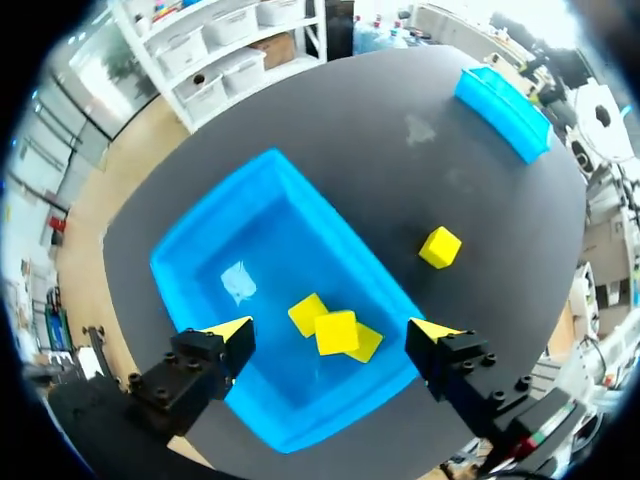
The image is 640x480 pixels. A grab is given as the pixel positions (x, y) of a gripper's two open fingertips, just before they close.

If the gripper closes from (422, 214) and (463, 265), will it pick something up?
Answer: Yes

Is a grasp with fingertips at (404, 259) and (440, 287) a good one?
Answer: No

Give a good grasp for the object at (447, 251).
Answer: [[418, 236], [453, 263]]

